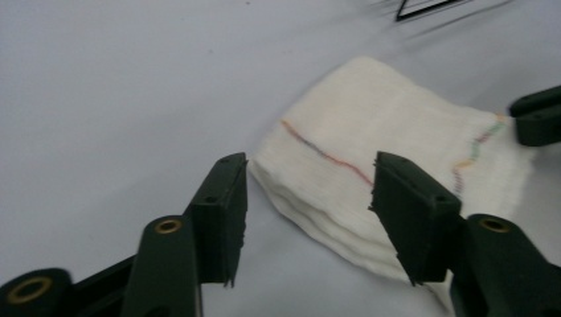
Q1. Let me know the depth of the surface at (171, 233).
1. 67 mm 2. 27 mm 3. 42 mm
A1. 1

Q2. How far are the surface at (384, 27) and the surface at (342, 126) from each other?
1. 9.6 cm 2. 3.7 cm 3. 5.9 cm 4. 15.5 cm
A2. 4

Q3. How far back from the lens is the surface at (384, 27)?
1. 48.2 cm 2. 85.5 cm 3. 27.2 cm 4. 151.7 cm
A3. 3

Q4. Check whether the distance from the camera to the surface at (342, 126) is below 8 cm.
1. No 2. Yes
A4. 1

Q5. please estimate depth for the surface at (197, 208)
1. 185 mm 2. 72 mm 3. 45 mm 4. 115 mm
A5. 2

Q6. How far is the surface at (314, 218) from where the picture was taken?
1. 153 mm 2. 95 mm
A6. 1

